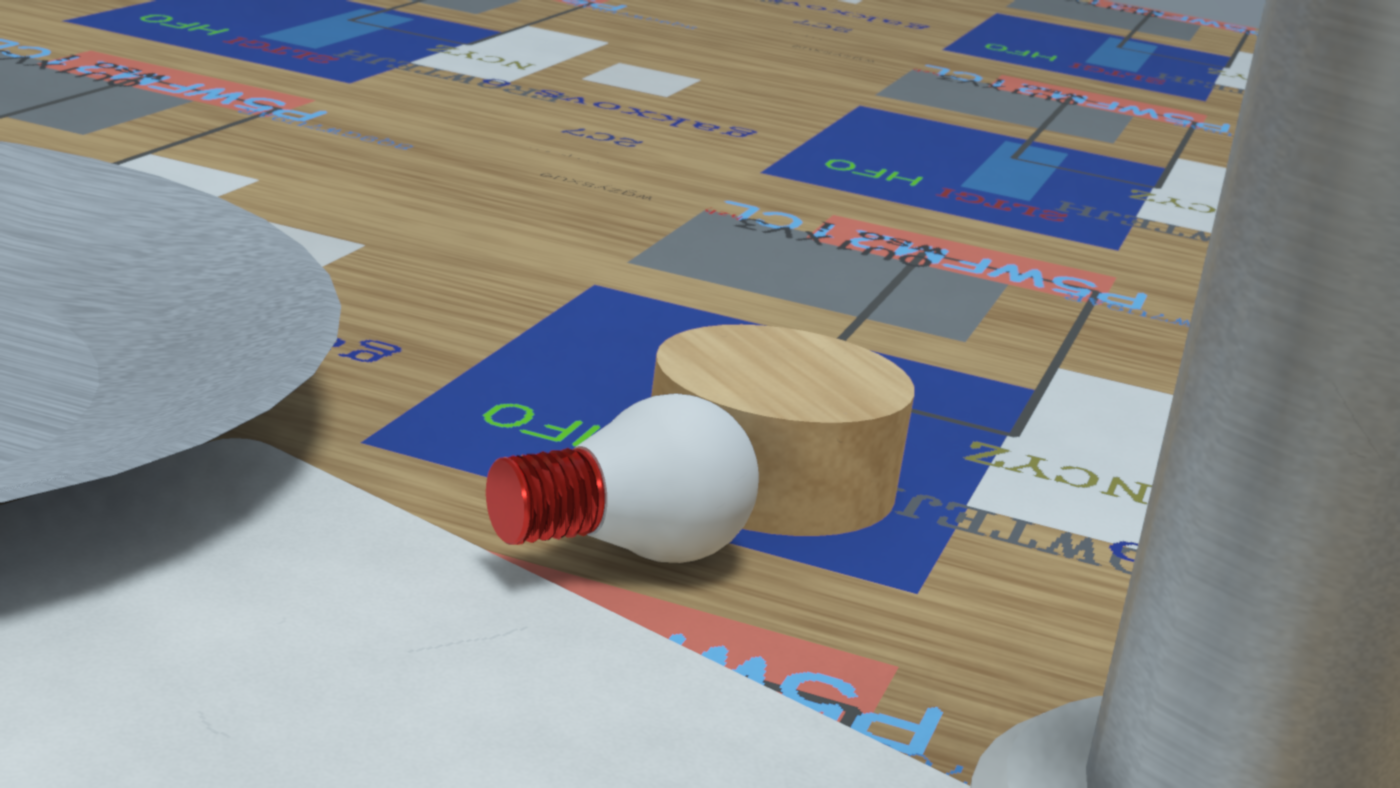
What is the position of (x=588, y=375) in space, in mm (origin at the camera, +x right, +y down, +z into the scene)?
(-27, -4, 473)

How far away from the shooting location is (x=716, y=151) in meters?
0.689

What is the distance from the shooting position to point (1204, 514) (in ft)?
0.758

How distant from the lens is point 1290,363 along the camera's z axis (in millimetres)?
219

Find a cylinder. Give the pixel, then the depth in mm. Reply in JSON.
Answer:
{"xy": [801, 420], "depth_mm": 395}

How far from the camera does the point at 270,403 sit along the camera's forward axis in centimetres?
36.9

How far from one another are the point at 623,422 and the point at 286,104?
0.342 metres

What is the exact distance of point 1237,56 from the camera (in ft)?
3.310

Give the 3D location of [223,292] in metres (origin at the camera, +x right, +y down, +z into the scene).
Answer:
(-0.108, -0.023, 0.446)

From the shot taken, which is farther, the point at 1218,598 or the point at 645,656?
the point at 645,656

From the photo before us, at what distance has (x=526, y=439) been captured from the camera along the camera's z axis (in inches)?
17.01

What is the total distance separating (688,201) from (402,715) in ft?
1.080

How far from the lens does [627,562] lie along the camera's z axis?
383 millimetres

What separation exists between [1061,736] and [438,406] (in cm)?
20.8

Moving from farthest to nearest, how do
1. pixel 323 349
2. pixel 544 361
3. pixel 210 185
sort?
pixel 210 185
pixel 544 361
pixel 323 349

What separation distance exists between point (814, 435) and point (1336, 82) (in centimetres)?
19.6

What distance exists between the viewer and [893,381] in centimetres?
42.2
